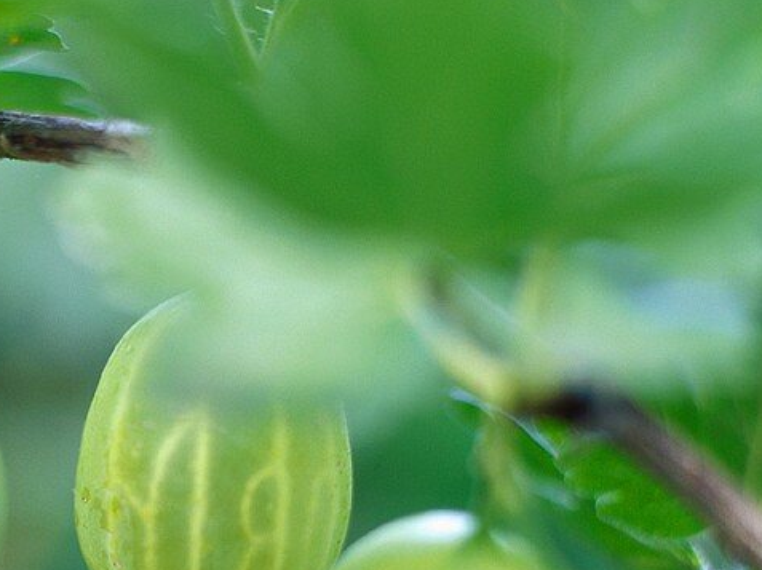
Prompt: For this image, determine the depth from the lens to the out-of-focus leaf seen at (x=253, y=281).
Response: ~12.5 cm

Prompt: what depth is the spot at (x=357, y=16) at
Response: ~12.4 cm

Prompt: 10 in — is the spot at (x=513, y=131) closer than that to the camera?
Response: yes

